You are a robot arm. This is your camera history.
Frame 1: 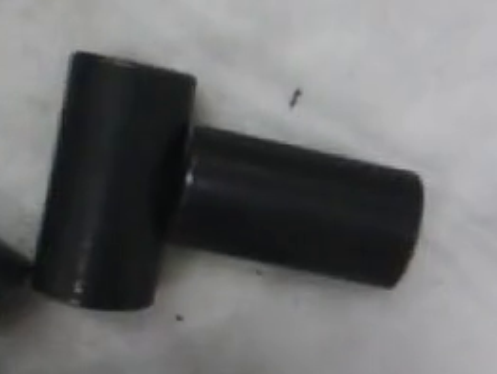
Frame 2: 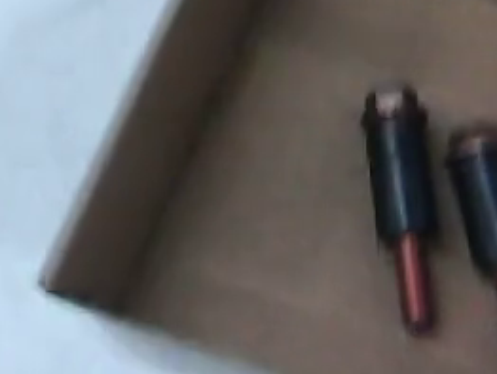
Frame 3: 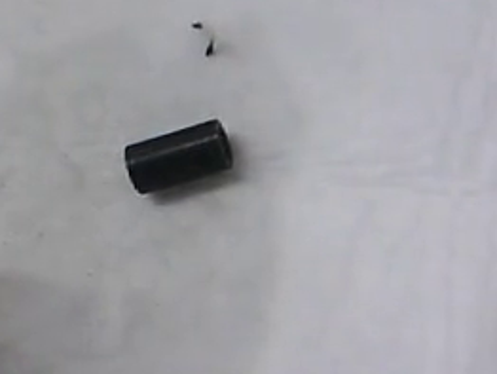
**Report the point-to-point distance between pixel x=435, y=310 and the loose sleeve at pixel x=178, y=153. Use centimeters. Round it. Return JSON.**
{"answer_cm": 10}

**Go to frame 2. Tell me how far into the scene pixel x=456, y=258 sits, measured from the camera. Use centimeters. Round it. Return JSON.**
{"answer_cm": 30}

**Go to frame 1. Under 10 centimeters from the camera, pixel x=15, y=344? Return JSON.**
{"answer": false}

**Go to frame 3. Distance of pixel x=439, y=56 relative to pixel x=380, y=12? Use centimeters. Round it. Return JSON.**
{"answer_cm": 3}

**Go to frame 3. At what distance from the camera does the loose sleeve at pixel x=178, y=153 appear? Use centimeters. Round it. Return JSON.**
{"answer_cm": 31}

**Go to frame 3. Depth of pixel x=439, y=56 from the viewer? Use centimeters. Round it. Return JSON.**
{"answer_cm": 32}

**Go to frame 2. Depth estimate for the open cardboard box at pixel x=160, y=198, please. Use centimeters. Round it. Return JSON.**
{"answer_cm": 32}

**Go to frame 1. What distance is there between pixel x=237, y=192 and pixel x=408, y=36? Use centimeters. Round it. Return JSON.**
{"answer_cm": 4}

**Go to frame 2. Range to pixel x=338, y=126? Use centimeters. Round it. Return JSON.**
{"answer_cm": 32}

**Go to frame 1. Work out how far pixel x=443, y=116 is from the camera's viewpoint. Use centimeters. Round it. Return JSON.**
{"answer_cm": 14}

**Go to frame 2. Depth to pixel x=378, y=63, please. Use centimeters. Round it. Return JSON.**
{"answer_cm": 33}

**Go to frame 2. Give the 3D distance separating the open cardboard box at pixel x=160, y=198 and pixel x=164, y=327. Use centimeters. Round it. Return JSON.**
{"answer_cm": 4}

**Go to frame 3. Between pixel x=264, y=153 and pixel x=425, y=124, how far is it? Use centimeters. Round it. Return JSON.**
{"answer_cm": 6}

